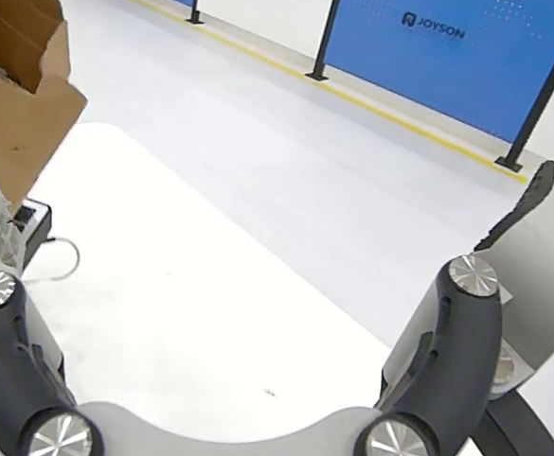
From the viewpoint of this photo, the spot at x=125, y=262 is 54.7 cm away.
The camera is separated from the spot at x=393, y=128 by 277.9 cm.
When the spot at x=41, y=217 and the spot at x=269, y=226 are compared by camera distance, the farther is the spot at x=269, y=226.
